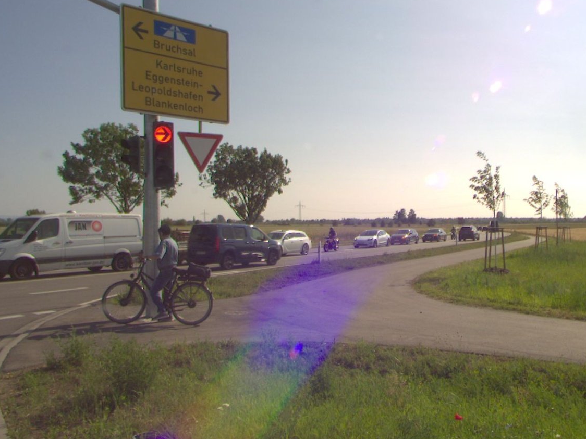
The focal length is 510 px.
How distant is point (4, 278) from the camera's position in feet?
62.9

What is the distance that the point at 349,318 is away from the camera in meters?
10.1

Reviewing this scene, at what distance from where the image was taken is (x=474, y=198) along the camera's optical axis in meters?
20.2

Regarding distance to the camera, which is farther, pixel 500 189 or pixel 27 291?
pixel 500 189

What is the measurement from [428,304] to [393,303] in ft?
2.84

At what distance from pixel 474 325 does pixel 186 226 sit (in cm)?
1371

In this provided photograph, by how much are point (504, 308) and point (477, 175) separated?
10.8m

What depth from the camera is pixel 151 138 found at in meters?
41.8

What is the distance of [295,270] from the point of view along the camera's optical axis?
19866 mm

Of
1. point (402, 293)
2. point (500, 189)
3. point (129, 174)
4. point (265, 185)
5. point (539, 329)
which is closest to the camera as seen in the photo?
point (539, 329)

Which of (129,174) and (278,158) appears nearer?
(129,174)

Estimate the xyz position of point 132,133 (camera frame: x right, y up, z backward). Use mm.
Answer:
(-11426, 5976, -39261)

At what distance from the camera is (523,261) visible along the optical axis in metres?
24.8

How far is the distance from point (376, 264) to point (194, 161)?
615 inches

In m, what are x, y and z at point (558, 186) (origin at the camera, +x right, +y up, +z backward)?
(24.00, 2.91, -43.70)

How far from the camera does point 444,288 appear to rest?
1453cm

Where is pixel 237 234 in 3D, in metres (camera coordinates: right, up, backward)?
(-2.19, -0.60, -21.29)

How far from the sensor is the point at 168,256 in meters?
9.21

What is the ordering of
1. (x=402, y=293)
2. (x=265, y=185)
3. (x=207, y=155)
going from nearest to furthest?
(x=207, y=155), (x=402, y=293), (x=265, y=185)

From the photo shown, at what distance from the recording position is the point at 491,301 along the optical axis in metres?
12.0

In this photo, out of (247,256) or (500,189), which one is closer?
(500,189)

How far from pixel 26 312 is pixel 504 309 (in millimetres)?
9812

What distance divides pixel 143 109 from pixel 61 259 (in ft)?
40.0
